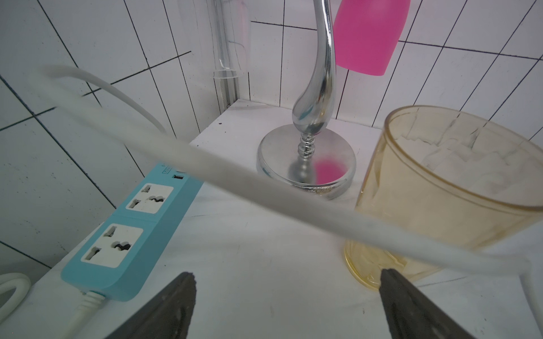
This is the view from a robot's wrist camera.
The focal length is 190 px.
Is the robot's tool lined up with the blue power strip seen at (123, 235), allowing 2 inches of error?
Nope.
Is the robot's tool lined up with the translucent amber cup seen at (441, 206), allowing 2 inches of error?
Nope.
Robot self-check: advance 6 inches in gripper direction; still short of the blue power strip seen at (123, 235)?
Nope.
